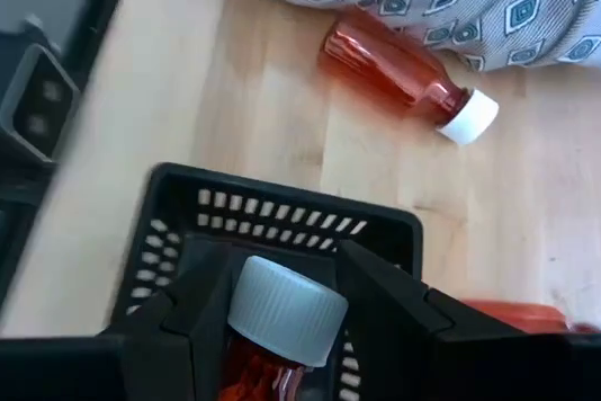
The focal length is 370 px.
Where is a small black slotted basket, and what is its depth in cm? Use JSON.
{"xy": [285, 221], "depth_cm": 16.8}
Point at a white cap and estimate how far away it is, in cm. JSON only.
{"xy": [287, 310], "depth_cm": 9.3}
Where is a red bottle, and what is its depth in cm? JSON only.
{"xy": [385, 60], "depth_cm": 21.2}
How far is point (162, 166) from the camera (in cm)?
15.0
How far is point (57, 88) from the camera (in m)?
0.179
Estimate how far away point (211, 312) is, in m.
0.071
